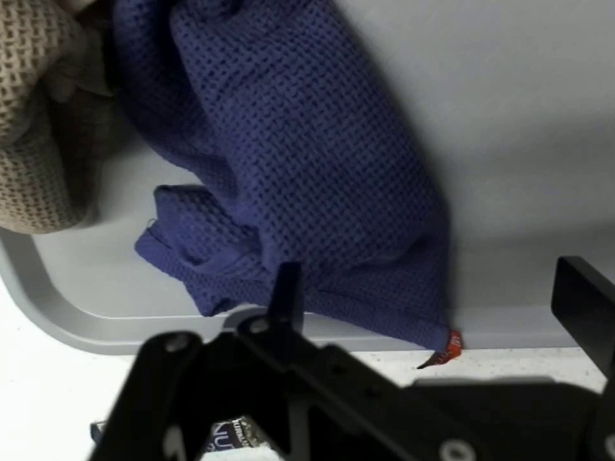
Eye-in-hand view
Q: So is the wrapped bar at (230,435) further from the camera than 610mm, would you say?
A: No.
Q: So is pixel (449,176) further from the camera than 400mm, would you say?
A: No.
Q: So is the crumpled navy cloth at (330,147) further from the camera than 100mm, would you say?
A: Yes.
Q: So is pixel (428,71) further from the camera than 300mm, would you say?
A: No.
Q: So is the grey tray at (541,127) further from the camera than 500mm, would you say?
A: No.
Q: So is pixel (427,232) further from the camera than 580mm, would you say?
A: No.
